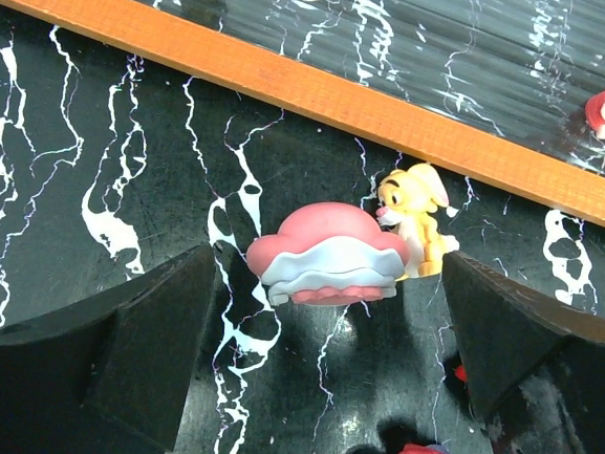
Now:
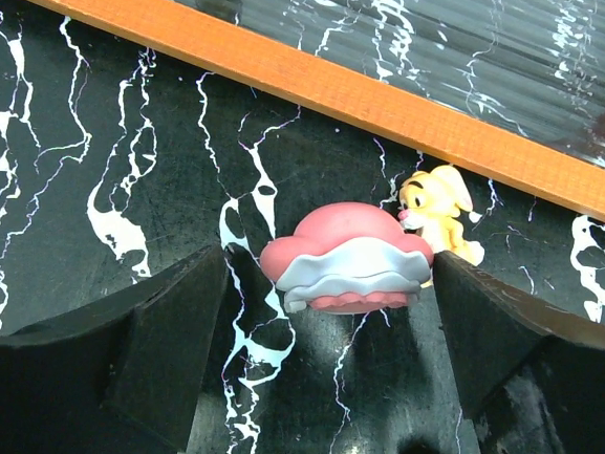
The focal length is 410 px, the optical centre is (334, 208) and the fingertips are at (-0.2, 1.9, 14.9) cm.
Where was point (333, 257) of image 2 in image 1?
[312, 254]
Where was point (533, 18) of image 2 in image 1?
[509, 18]
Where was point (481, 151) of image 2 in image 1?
[455, 150]
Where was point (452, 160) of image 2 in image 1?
[428, 159]
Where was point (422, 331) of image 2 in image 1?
[400, 321]
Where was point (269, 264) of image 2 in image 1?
[254, 261]
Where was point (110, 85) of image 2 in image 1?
[100, 90]
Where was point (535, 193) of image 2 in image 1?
[507, 189]
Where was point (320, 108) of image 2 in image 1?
[301, 111]
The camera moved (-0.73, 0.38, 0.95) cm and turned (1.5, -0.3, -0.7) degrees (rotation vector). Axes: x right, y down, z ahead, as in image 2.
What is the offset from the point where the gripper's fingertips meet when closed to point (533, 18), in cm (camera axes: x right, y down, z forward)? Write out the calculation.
Match in image 1: (509, 18)
Lens distortion: small
Corrected for the turn = (509, 18) rotated by (-1.5, 0.3, 0.7) degrees = (512, 33)
Disparity in x = 512 - 533 = -21 px
Pixels from centre = 512 - 334 = 178 px
Depth = (focal length * move right - pixels from centre * move ahead) / disparity = (410 * (-0.73) - 178 * 0.95) / (-21) = (-299.3 - 169.1) / (-21) = -468.4 / (-21) = 22.3 cm
Right of the camera ≈ 10.9 cm
Down from the camera ≈ -10.5 cm
From the fingertips = (right, down, depth) - fingertips = (10.9, -10.5, 22.3) - (-0.2, 1.9, 14.9) = (11.1, -12.4, 7.4) cm
Would closing now pinch that exact spot? no
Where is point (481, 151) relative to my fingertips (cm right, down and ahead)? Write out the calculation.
Match in image 1: (455, 150)
Lens distortion: small
Corrected for the turn = (455, 150) rotated by (-1.5, 0.3, 0.7) degrees = (458, 162)
Disparity in x = 458 - 481 = -23 px
Pixels from centre = 458 - 334 = 124 px
Depth = (focal length * move right - pixels from centre * move ahead) / disparity = (410 * (-0.73) - 124 * 0.95) / (-23) = (-299.3 - 117.8) / (-23) = -417.1 / (-23) = 18.1 cm
Right of the camera = (x - centre x) * depth / focal length = (481 - 334) * 18.1 / 410 = 6.5 cm
Down from the camera = (y - centre y) * depth / focal length = (151 - 208) * 18.1 / 410 = -2.5 cm
From the fingertips = (right, down, depth) - fingertips = (6.5, -2.5, 18.1) - (-0.2, 1.9, 14.9) = (6.7, -4.4, 3.2) cm
Would closing now pinch that exact spot? no
